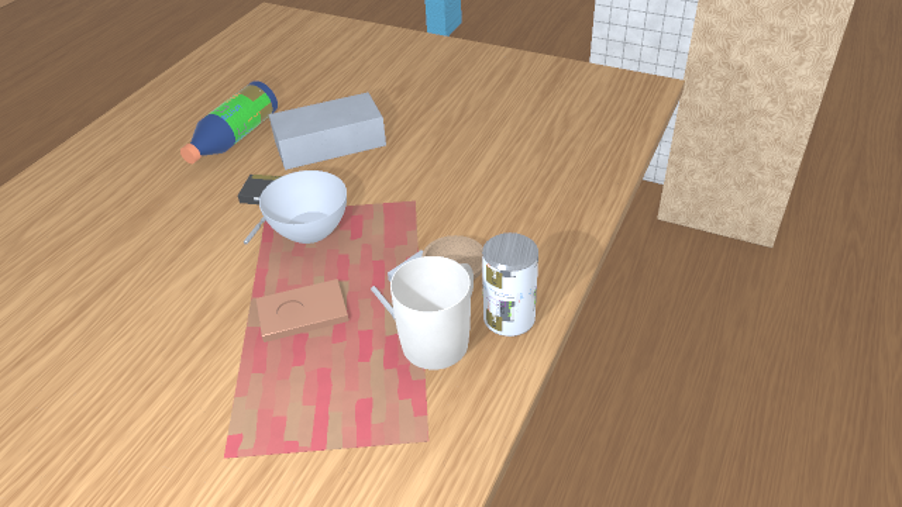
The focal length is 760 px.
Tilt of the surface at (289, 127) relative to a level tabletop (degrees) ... 0
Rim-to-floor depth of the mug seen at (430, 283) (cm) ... 9.9
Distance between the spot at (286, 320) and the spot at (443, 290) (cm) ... 20.6
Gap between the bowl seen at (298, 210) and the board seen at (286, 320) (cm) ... 7.8
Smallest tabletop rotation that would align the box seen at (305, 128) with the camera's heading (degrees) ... 72
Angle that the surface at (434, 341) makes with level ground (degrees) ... 88
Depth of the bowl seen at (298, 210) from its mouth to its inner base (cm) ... 5.7
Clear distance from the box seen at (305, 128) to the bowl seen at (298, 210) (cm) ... 9.9
